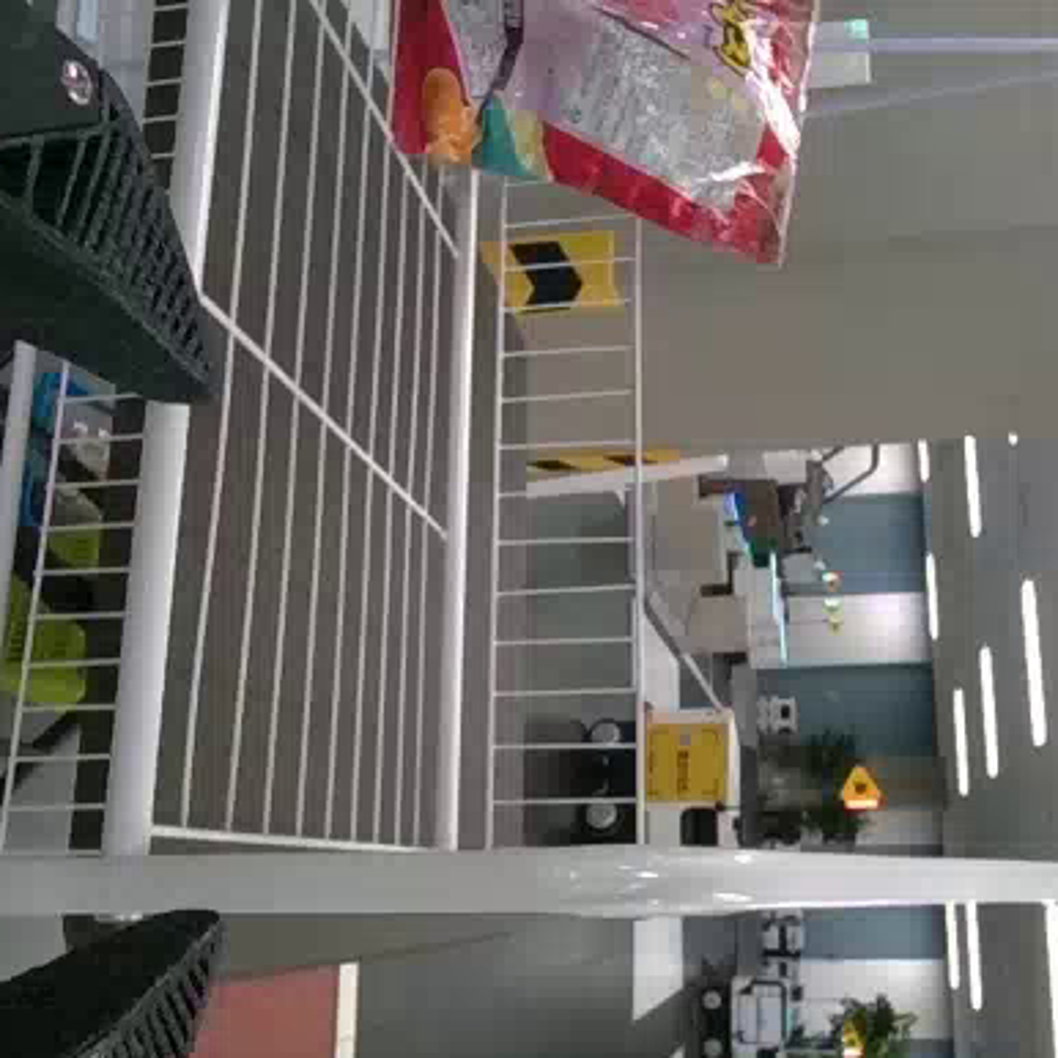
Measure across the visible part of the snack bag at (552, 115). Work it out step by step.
Real size ≈ 20.7 cm
Opposite edges: (394, 105), (799, 132)
Size in pixels = √((799 − 394)² + (132 − 105)²) = 406 px
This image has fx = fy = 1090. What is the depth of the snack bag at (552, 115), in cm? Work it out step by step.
Distance = focal length × real size ÷ size in pixels = 1090 × 20.7 ÷ 406 = 55.6 cm
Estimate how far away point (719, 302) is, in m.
1.84
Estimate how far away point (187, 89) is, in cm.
33.8
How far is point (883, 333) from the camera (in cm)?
194.0
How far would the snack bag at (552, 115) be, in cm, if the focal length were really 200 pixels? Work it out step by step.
Distance = focal length × real size ÷ size in pixels = 200 × 20.7 ÷ 406 = 10.2 cm
